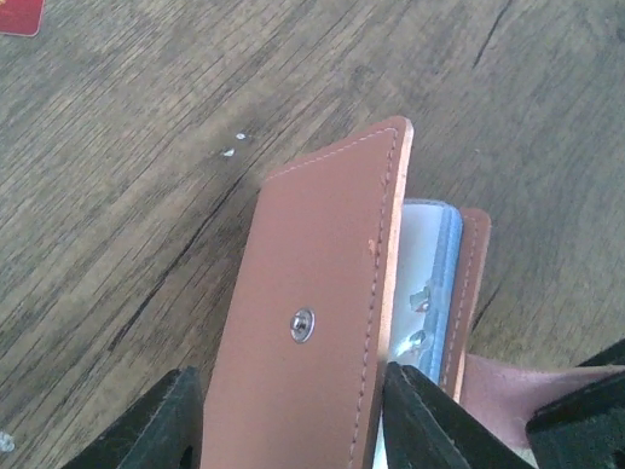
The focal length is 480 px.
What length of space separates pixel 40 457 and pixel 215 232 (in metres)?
0.089

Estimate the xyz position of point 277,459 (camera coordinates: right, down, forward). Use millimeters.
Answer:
(-8, 51, 108)

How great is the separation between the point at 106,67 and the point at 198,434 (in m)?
0.146

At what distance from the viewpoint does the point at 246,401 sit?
0.127 meters

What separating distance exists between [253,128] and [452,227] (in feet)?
0.290

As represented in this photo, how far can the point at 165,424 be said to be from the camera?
0.226 ft

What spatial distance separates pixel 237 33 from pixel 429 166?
0.097 meters

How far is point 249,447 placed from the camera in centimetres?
11.8

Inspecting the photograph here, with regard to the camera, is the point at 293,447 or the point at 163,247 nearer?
the point at 293,447

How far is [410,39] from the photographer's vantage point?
0.212m

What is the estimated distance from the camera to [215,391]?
14.4cm

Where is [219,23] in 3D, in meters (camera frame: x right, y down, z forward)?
(-0.039, -0.088, 0.193)

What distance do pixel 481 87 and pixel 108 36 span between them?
0.161m

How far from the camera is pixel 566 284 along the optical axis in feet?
0.650

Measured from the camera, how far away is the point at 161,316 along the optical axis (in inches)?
6.29

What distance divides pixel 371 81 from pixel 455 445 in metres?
0.167

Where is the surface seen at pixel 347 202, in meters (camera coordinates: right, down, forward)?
(0.009, -0.008, 0.120)

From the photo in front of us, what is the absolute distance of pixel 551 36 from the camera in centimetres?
23.1

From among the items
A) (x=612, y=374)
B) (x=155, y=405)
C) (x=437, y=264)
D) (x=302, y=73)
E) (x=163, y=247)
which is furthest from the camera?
(x=302, y=73)

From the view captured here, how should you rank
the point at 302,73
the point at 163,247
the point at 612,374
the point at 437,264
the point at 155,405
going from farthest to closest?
the point at 302,73 → the point at 163,247 → the point at 437,264 → the point at 612,374 → the point at 155,405

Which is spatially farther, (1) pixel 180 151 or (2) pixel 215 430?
(1) pixel 180 151

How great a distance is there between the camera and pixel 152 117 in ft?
0.579

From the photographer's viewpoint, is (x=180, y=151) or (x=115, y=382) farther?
(x=180, y=151)
